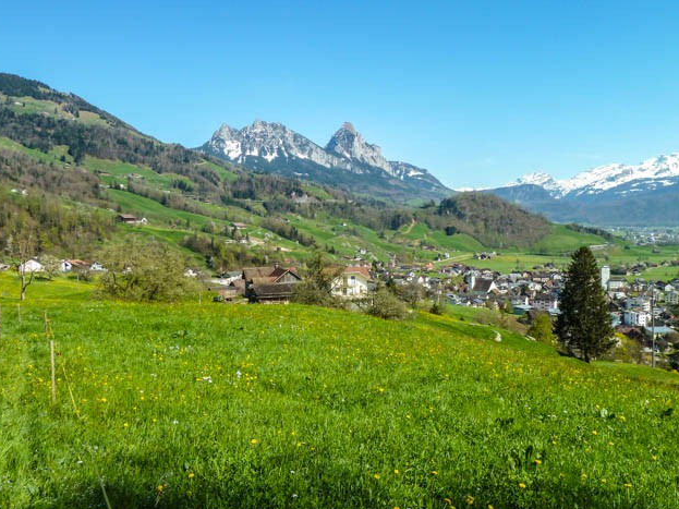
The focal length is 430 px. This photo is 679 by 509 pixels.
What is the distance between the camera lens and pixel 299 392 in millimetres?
10773

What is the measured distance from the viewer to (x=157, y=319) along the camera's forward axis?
20321mm

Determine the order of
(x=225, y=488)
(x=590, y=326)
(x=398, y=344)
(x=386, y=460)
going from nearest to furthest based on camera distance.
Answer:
(x=225, y=488) < (x=386, y=460) < (x=398, y=344) < (x=590, y=326)

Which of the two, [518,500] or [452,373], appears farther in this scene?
[452,373]

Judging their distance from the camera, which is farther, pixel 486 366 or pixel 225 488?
pixel 486 366

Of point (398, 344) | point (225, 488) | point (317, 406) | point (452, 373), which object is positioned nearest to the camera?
point (225, 488)

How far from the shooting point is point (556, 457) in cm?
727

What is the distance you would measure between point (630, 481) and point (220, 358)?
35.6 ft

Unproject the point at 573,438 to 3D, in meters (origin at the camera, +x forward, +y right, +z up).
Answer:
(8.27, 4.55, -3.59)

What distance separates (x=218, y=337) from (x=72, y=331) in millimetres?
5868

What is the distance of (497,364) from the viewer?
15820 mm

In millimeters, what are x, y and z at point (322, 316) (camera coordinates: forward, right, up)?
(27795, -1112, -4043)

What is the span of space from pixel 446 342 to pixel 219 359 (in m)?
12.8

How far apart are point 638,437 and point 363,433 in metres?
5.60

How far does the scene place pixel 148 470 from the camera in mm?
5926

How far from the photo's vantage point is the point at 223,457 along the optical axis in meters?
6.52

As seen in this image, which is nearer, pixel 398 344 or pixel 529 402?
pixel 529 402

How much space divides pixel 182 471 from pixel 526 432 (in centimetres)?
640

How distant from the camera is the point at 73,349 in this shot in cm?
1389

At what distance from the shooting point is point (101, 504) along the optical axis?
4987mm

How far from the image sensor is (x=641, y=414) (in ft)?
32.8

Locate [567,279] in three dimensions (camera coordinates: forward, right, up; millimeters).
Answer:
(67764, 36276, -4078)

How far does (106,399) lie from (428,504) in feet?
22.9
